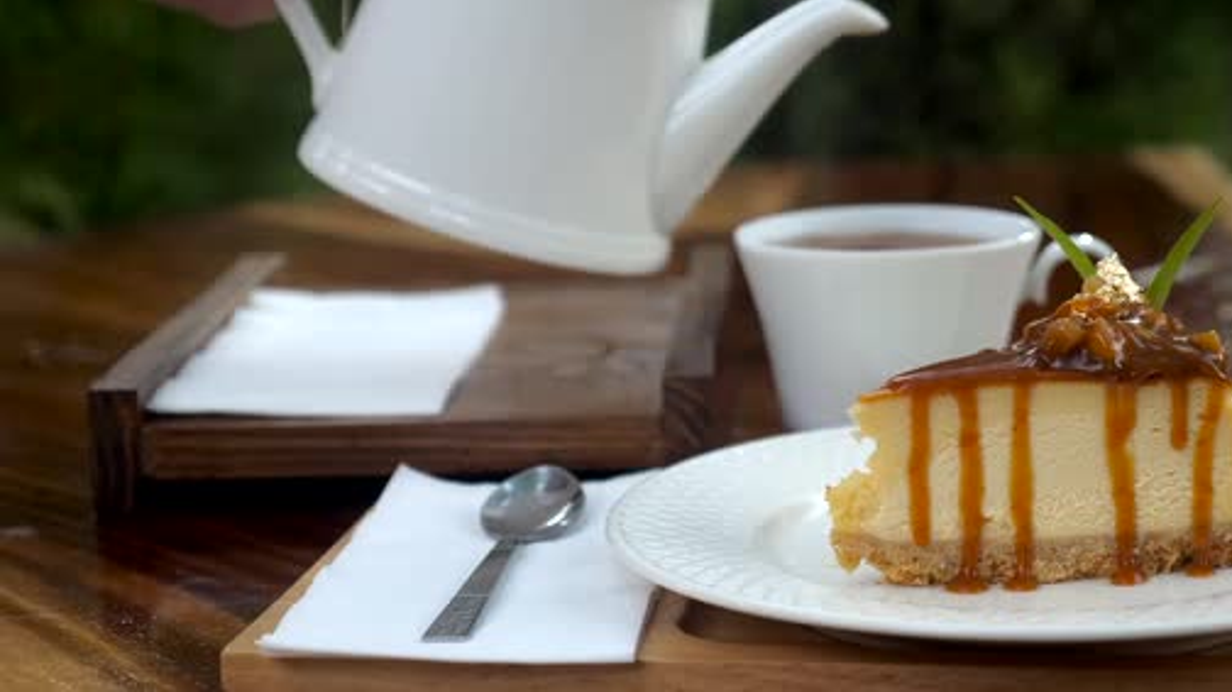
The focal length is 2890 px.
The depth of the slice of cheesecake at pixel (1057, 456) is 720 millimeters.
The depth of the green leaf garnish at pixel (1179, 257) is 744 millimeters.
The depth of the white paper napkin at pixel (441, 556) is 742 millimeters.
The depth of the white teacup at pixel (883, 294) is 845 millimeters.
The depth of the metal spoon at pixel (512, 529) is 757 millimeters.
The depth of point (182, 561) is 777 millimeters.
